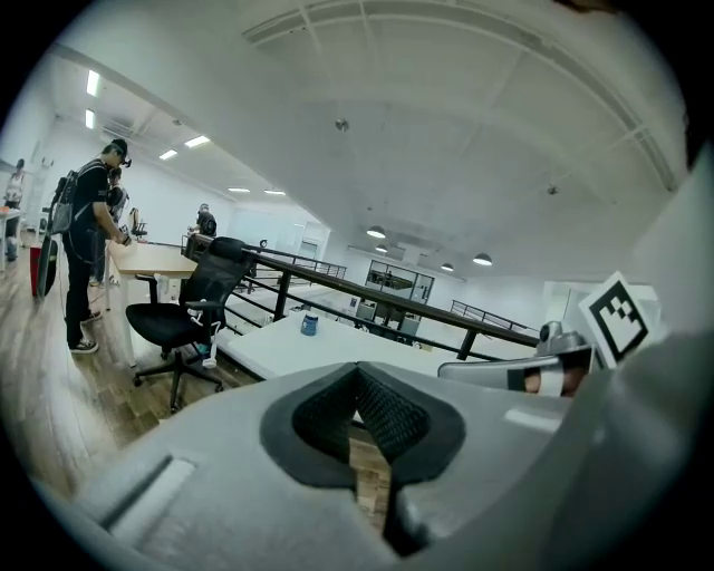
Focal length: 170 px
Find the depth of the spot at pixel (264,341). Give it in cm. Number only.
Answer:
57.5
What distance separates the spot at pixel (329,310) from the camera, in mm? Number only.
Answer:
1184
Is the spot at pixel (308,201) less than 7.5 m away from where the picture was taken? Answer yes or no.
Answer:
Yes
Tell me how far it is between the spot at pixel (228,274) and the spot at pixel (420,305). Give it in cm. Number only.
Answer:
143.1
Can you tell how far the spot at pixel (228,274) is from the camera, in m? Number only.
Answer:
1.123
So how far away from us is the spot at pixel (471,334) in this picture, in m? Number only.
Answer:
1.011
